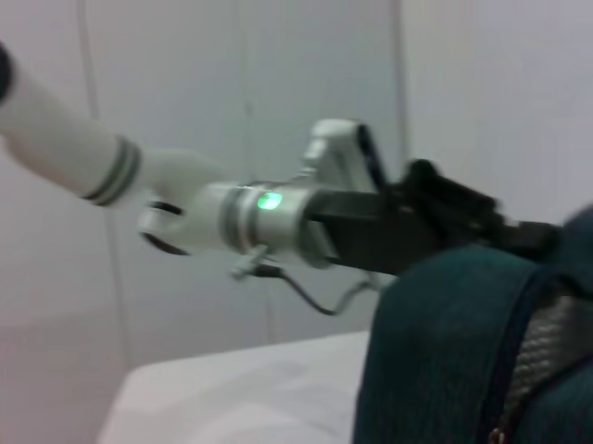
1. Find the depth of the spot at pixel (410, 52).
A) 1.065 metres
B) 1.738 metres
A)
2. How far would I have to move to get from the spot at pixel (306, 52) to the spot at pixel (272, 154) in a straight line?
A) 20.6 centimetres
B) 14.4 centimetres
A)
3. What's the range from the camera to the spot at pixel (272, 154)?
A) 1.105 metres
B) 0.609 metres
A)
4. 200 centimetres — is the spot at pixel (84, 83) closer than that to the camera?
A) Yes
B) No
A)
